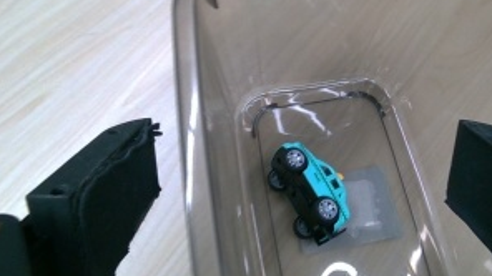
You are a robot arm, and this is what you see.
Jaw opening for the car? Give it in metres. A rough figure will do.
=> 0.04
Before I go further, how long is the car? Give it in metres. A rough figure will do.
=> 0.07
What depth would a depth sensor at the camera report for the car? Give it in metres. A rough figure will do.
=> 0.22
